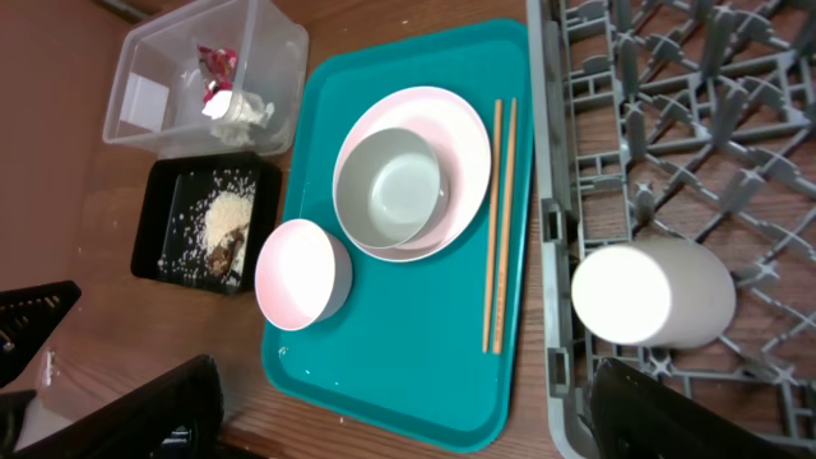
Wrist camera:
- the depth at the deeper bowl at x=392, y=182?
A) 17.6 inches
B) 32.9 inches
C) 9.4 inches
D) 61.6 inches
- A
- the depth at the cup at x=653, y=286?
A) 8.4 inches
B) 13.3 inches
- A
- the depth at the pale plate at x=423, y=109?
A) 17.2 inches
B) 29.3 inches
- A
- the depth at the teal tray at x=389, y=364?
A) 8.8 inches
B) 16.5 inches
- B
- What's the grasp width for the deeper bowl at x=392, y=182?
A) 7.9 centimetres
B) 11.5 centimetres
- B
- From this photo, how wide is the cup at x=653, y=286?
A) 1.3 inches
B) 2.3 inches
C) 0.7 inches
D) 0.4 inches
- B
